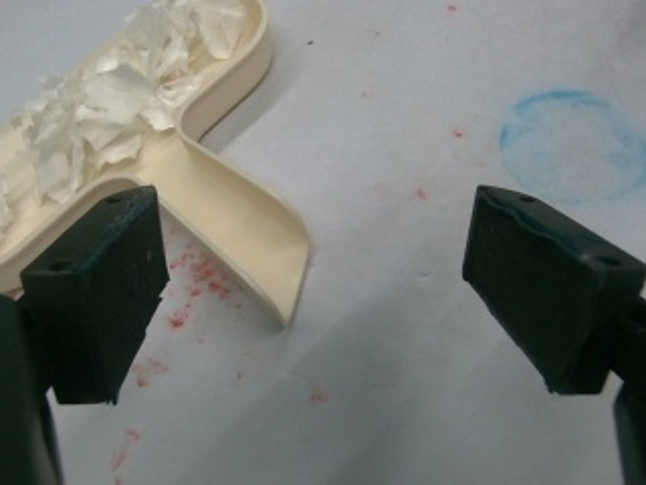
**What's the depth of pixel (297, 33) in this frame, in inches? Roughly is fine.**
8 inches

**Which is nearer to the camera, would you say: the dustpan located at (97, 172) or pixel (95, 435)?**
Pixel (95, 435)

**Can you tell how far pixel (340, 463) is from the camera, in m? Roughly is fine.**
0.12 meters

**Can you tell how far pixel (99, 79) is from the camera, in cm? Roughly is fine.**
18 centimeters

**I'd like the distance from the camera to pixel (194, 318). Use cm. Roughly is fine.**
14 centimeters

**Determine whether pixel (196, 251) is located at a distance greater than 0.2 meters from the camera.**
No

